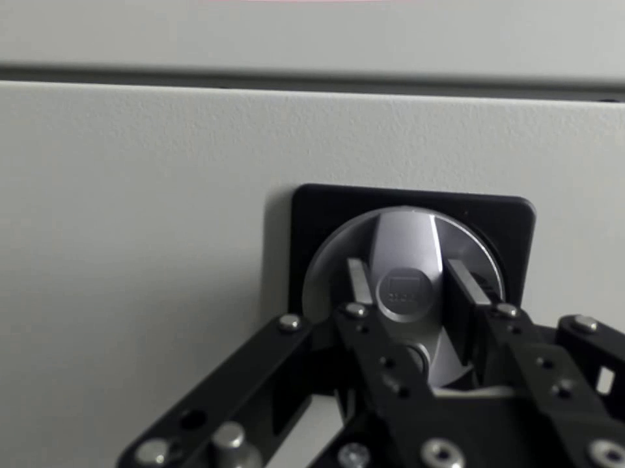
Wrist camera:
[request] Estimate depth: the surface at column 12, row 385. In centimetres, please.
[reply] 21.4 centimetres
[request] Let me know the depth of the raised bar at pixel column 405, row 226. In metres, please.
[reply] 0.166 metres
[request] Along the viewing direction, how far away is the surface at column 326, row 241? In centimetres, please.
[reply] 17.5 centimetres
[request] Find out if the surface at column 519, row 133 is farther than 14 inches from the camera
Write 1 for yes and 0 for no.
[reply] 0
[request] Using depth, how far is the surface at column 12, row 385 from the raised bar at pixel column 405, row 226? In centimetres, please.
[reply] 19.8 centimetres
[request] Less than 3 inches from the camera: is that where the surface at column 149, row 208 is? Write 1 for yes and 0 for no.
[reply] 0
